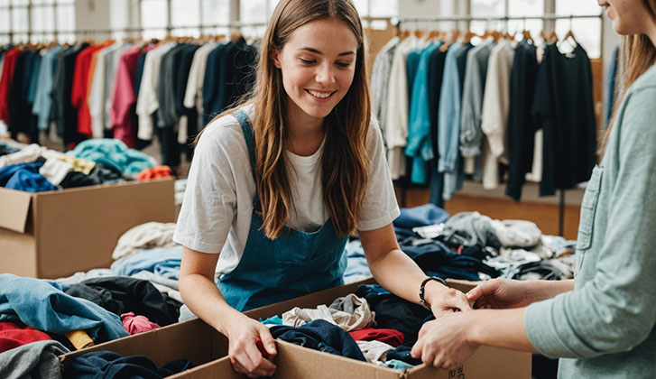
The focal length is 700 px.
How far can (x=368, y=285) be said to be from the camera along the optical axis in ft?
6.02

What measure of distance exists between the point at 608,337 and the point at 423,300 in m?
0.65

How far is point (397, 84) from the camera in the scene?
4652mm

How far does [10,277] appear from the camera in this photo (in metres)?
1.60

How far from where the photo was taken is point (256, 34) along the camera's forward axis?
257 inches

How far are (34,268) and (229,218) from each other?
1.61 metres

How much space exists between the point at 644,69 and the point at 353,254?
1633 millimetres

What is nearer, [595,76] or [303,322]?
[303,322]

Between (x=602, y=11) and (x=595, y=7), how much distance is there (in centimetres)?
55

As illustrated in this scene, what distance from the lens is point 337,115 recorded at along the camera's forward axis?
1.76 m

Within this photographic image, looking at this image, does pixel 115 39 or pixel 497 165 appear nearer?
pixel 497 165

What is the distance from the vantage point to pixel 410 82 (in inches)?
184

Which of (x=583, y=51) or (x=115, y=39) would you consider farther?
(x=115, y=39)

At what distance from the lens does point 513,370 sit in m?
1.54

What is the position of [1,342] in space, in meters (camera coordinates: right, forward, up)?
(-0.66, 1.41, -0.31)

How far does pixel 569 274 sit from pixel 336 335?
125cm

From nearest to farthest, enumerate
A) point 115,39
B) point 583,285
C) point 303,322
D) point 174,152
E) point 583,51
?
point 583,285 → point 303,322 → point 583,51 → point 174,152 → point 115,39

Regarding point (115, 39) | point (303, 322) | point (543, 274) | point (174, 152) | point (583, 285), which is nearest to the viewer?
point (583, 285)

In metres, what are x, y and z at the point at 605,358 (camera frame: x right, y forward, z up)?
(0.43, 1.07, -0.26)

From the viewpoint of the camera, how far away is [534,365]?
2109 mm

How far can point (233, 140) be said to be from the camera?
1608mm

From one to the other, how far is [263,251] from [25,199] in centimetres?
153

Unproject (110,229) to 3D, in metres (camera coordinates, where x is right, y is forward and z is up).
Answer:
(-0.97, 3.11, -0.18)
